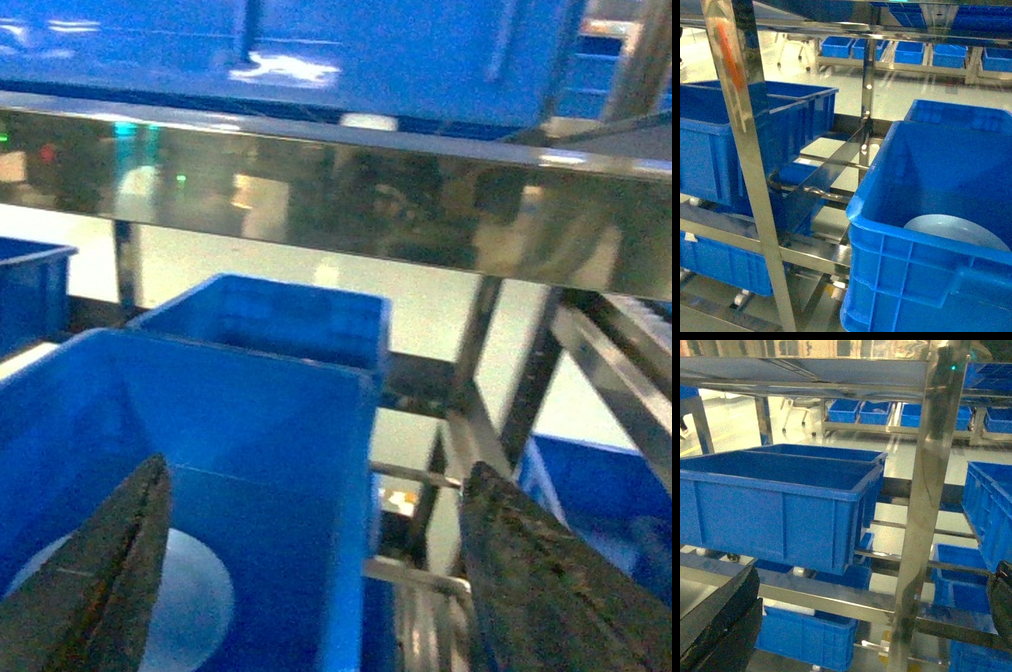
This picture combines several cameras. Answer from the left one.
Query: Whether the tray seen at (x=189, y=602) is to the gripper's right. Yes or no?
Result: No.
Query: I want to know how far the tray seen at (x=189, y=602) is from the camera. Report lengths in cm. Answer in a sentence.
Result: Looking through the camera, the tray seen at (x=189, y=602) is about 49.0 cm away.
